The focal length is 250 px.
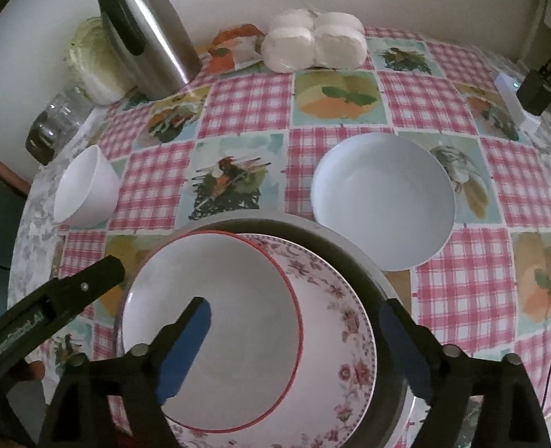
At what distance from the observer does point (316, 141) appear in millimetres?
259

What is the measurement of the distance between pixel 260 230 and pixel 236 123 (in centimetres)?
18.3

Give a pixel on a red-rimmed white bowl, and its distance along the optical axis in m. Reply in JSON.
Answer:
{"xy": [217, 310], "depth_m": 0.170}

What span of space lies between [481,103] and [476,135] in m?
0.088

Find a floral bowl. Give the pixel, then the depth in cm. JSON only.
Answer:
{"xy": [337, 334], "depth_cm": 15.2}

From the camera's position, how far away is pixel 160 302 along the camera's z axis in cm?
14.8

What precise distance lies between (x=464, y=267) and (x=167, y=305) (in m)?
0.255

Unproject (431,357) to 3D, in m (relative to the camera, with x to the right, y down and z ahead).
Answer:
(0.050, 0.043, 0.058)

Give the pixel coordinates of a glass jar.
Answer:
[58,123]

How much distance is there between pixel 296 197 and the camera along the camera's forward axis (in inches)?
9.40

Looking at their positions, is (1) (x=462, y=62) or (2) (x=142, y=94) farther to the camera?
(2) (x=142, y=94)

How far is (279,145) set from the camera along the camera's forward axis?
26.7 cm

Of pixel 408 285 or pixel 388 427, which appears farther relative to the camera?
pixel 408 285

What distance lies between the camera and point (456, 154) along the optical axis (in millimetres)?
217

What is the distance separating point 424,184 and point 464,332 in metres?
0.142

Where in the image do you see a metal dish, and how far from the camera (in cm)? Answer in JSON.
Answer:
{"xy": [365, 266], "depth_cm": 14.6}

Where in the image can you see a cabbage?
(90, 59)

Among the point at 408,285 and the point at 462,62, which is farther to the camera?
the point at 462,62

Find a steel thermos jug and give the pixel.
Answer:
(150,32)

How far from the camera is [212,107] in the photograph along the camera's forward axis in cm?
31.7

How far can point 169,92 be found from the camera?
0.363 meters

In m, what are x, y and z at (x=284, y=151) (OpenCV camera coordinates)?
(0.009, -0.080, 0.263)

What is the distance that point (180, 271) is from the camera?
15.0cm
